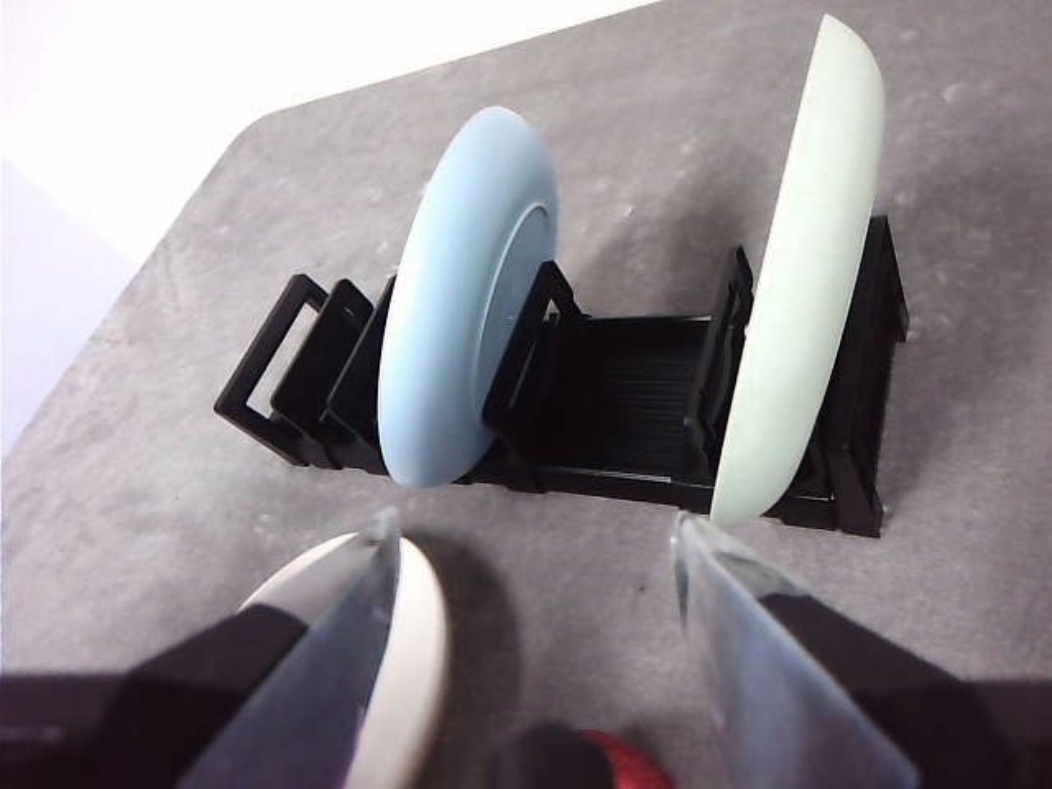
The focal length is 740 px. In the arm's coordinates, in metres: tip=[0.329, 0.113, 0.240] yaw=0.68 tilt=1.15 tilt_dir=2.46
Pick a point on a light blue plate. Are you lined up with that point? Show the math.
Light blue plate: pixel (470, 298)
Spot straight below the gripper: below the image
Gap right in the image ≈ -0.063 m
Gap up in the image ≈ 0.168 m
Image right, in the arm's axes = (cos(yaw), sin(yaw)) = (cos(0.68), sin(0.68)) = (0.778, 0.629)
Image up, in the arm's axes = (-sin(yaw), cos(yaw)) = (-0.629, 0.778)
Move = gap right × image right + gap up × image up = -0.063 × (0.778, 0.629) + 0.168 × (-0.629, 0.778) = (-0.155, 0.091) m
New position = tip + move = (0.329, 0.113) + (-0.155, 0.091) = (0.174, 0.204) m
Distance to move = √((-0.155)² + 0.091²) = 0.180 m
Lined up (within 0.02 m)? 0.180 ≥ 0.02, so no
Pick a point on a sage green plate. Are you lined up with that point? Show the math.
Sage green plate: pixel (798, 280)
Spot straight below the gripper: below the image
Gap right in the image ≈ 0.059 m
Gap up in the image ≈ 0.097 m
Image right, in the arm's axes = (cos(yaw), sin(yaw)) = (cos(0.68), sin(0.68)) = (0.778, 0.629)
Image up, in the arm's axes = (-sin(yaw), cos(yaw)) = (-0.629, 0.778)
Move = gap right × image right + gap up × image up = 0.059 × (0.778, 0.629) + 0.097 × (-0.629, 0.778) = (-0.015, 0.113) m
New position = tip + move = (0.329, 0.113) + (-0.015, 0.113) = (0.314, 0.226) m
Distance to move = √((-0.015)² + 0.113²) = 0.114 m
Lined up (within 0.02 m)? 0.114 ≥ 0.02, so no
